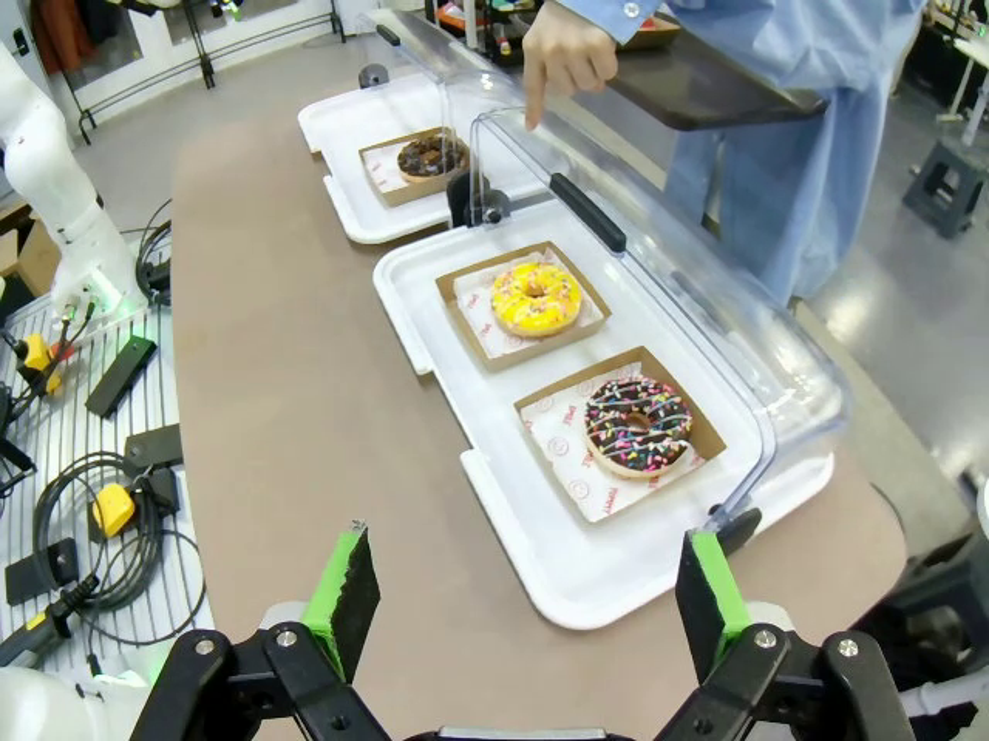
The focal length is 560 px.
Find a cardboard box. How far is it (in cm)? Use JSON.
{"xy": [575, 332], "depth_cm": 54.2}
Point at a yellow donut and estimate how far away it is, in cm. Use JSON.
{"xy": [533, 297], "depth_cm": 56.4}
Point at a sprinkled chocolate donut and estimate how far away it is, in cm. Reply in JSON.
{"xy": [637, 420], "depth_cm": 45.9}
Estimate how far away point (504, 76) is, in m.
0.578
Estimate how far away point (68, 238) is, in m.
0.715
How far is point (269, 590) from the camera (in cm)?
42.7
